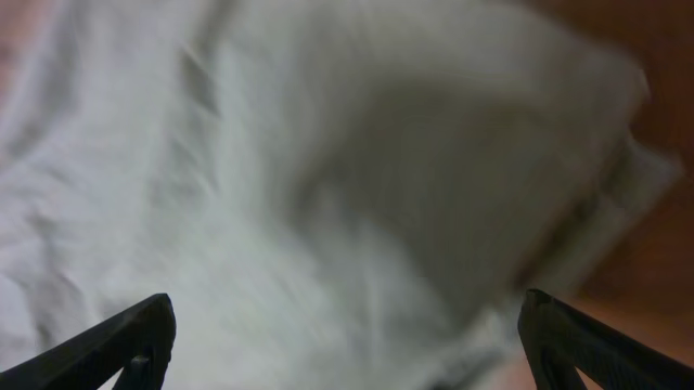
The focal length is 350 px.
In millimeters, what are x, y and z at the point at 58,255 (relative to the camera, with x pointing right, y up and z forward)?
(-166, -36, 202)

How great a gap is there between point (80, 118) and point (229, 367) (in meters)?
0.17

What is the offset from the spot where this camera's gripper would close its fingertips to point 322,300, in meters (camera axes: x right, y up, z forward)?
(-0.009, -0.011, 0.056)

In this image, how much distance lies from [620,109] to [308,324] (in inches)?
5.67

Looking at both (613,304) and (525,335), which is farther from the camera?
(613,304)

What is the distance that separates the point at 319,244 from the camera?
6.01 inches

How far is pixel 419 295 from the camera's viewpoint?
0.455 feet

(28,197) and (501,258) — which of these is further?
(28,197)

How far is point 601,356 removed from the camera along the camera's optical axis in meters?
0.07

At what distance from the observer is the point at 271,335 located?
0.16m

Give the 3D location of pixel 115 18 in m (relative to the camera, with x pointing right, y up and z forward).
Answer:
(-0.130, 0.100, 0.199)

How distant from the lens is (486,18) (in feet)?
0.45

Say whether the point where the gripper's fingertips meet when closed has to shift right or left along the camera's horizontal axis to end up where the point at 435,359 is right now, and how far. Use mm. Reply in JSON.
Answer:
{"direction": "right", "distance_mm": 36}

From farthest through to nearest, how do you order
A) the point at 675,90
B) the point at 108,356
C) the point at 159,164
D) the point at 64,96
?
the point at 64,96 > the point at 159,164 > the point at 675,90 > the point at 108,356

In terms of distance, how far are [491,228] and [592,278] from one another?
37 mm

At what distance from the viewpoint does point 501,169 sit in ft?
0.43

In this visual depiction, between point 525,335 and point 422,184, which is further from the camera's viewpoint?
point 422,184

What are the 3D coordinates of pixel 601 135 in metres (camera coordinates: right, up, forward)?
(0.090, 0.020, 0.122)

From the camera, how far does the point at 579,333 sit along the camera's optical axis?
0.07 metres

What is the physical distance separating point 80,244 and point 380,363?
17.7 cm

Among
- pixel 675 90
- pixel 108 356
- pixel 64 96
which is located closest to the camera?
pixel 108 356

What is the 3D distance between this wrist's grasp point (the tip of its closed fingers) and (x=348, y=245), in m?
0.06

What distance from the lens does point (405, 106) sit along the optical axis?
14.5cm

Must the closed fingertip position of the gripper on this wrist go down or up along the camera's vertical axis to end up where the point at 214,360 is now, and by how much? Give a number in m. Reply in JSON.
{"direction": "down", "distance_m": 0.044}

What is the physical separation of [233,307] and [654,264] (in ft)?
0.54

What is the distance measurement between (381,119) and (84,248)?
0.18 meters

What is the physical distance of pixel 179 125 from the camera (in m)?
0.18
